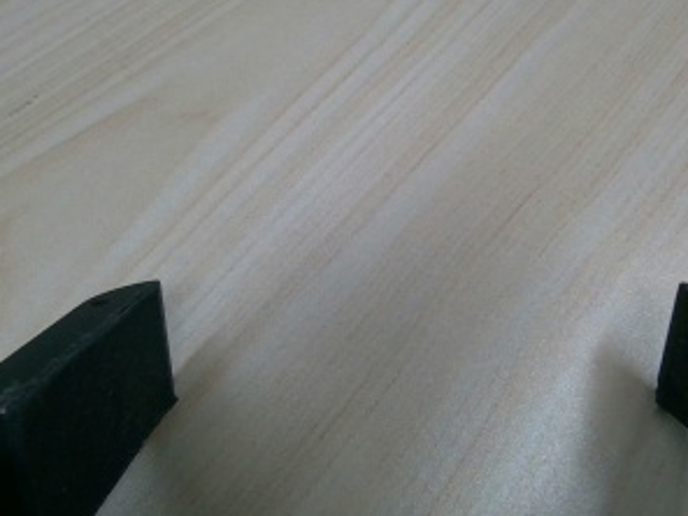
Q: Length of the straight line joining pixel (5, 294) and pixel (191, 482) in centimeters?
A: About 5.9 cm, straight-line.
Q: From where the camera stands, is pixel (191, 482) or pixel (182, 40) closer?
A: The closer one is pixel (191, 482).
Q: Is it pixel (208, 108) or pixel (661, 221) that's closer to the camera?
A: Should be pixel (661, 221).
